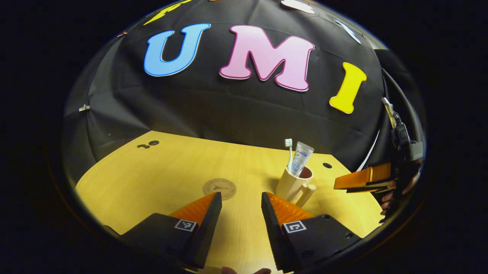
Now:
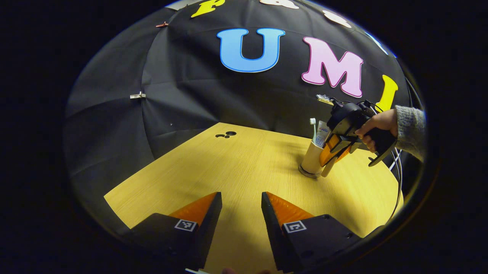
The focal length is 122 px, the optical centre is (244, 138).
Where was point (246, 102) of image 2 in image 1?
[167, 107]
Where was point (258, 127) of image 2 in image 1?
[187, 134]
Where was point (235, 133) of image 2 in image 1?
[158, 142]
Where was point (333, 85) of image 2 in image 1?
[263, 78]
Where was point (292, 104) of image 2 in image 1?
[212, 106]
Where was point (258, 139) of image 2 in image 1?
[175, 148]
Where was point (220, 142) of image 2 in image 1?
[137, 153]
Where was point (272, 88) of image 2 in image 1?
[188, 90]
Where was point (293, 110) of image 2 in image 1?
[215, 113]
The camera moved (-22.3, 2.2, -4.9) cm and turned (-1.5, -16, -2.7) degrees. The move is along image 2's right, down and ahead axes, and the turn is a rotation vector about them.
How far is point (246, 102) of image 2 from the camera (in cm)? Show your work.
Same point in image 1: (167, 107)
Lens distortion: too large to triangulate
Depth by eye ≈ 60.7 cm
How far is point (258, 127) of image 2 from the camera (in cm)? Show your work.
Same point in image 1: (187, 134)
Lens distortion: too large to triangulate
Depth by eye ≈ 69.7 cm
